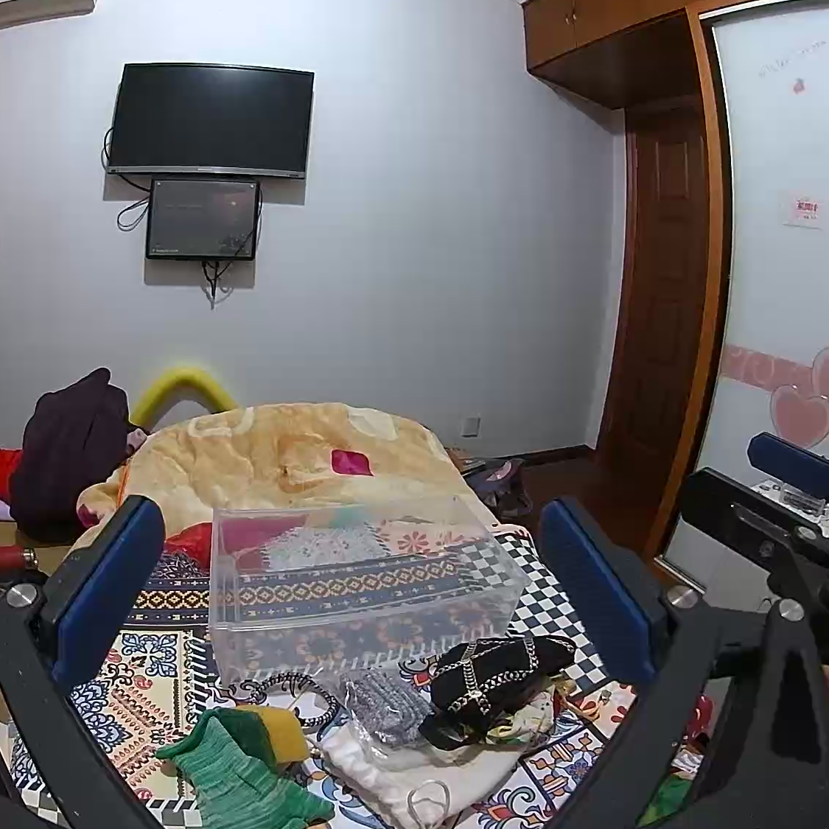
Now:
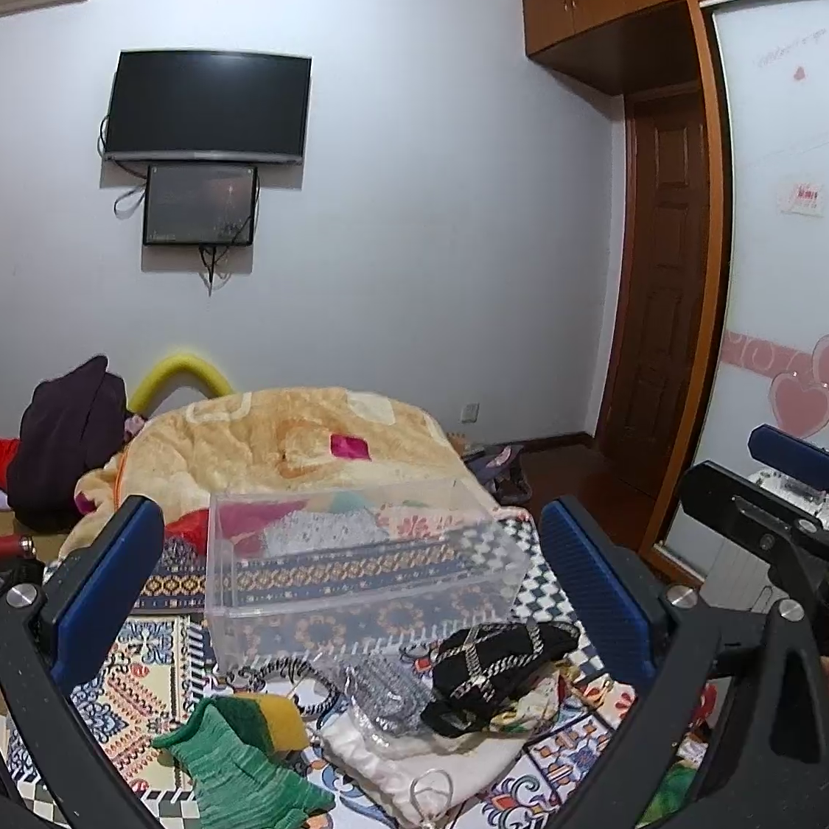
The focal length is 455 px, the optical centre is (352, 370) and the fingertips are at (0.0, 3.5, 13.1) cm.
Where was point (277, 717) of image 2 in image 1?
[279, 729]
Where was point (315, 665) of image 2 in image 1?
[316, 678]
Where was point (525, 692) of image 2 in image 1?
[521, 706]
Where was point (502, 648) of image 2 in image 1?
[498, 663]
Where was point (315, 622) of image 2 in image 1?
[315, 636]
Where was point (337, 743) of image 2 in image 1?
[337, 755]
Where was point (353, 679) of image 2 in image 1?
[353, 693]
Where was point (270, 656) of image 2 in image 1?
[271, 670]
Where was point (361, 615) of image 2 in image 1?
[361, 630]
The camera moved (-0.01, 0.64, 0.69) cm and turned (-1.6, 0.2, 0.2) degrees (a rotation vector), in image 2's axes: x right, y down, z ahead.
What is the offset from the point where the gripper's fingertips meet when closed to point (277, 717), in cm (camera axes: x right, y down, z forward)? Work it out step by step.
In image 1: (279, 729)
Lens distortion: too large to triangulate
Depth by eye ≈ 20.4 cm
Right of the camera ≈ -4.4 cm
Down from the camera ≈ 20.1 cm
Offset = (right, down, depth) − fingertips = (-4.4, 20.1, 20.4) − (0.0, 3.5, 13.1) = (-4.4, 16.6, 7.3) cm
Between the fingers? no
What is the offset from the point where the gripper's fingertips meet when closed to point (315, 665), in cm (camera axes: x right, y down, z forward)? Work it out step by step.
In image 1: (316, 678)
Lens distortion: too large to triangulate
Depth by eye ≈ 28.3 cm
Right of the camera ≈ -2.7 cm
Down from the camera ≈ 21.7 cm
Offset = (right, down, depth) − fingertips = (-2.7, 21.7, 28.3) − (0.0, 3.5, 13.1) = (-2.7, 18.2, 15.2) cm
Between the fingers? no
